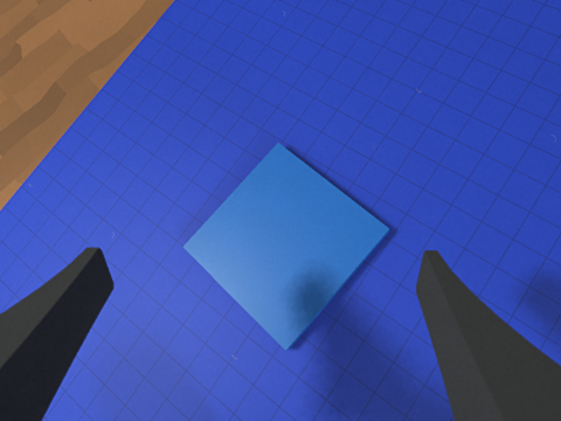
d_depth(the spot at [171, 237], the spot at [437, 399]): 2.0 inches
the spot at [546, 349] observed depth: 6.3 inches
real distance the tile at [285, 243] to the spot at [117, 229]: 4.0 inches
distance camera to the tile at [285, 243]: 7.6 inches
